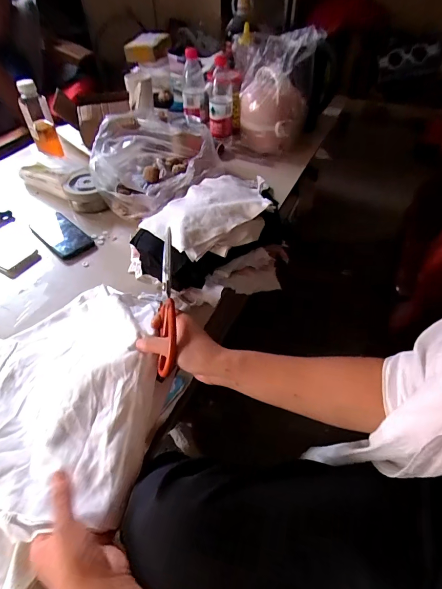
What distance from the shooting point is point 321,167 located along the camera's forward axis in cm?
141.2

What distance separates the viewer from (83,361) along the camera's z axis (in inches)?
17.95

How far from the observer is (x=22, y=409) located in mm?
443

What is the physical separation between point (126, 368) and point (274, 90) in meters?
0.720

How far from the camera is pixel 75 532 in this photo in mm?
309

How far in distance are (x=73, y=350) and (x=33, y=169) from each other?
0.506m

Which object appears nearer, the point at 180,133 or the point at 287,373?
the point at 287,373

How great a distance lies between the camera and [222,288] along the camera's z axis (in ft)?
1.865

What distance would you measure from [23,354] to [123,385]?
18.0cm

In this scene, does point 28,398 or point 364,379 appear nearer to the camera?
point 364,379

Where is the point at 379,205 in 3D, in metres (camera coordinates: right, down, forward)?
(0.681, -0.381, 1.472)

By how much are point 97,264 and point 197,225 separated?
22.3 centimetres

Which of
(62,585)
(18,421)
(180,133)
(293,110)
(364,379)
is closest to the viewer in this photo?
(62,585)

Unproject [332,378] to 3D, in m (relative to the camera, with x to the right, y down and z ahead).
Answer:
(0.120, 0.091, 0.370)

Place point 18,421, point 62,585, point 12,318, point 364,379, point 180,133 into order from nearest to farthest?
point 62,585 < point 364,379 < point 18,421 < point 12,318 < point 180,133

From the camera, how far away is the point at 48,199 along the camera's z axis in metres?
0.796

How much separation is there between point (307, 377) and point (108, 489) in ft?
0.825

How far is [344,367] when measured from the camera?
0.383m

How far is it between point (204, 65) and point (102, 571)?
131.9cm

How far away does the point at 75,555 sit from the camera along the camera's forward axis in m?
0.295

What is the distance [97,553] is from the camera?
30.4cm

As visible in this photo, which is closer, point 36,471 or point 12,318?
point 36,471

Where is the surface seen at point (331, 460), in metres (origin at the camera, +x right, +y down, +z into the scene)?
(0.142, 0.212, 0.440)
